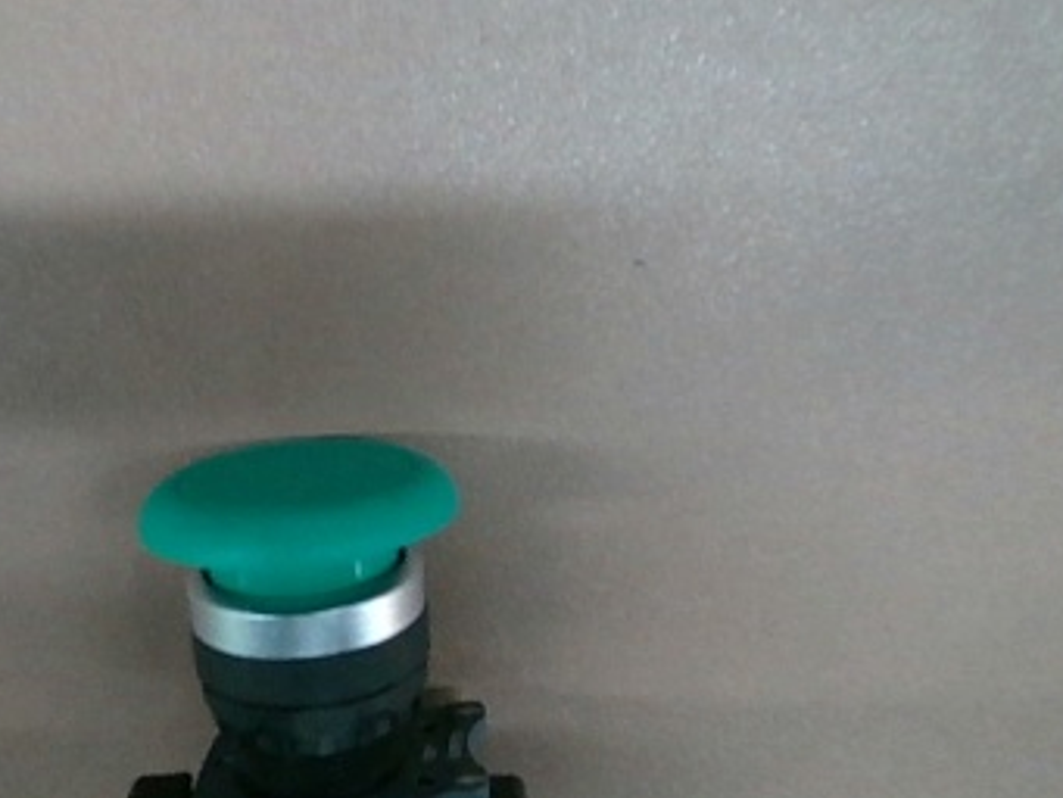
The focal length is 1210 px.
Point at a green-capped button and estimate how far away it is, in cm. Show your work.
Pixel: (291, 522)
Opposite edges: (152, 548), (457, 498)
Size in the image = sqrt((457 - 152)**2 + (548 - 498)**2) = 309 px
Physical size ~ 3.6 cm
Distance = focal length * physical size / size in the image = 1210 * 3.6 / 309 = 14.1 cm
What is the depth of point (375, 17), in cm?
14.9
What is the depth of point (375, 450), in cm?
15.3
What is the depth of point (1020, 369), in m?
0.155
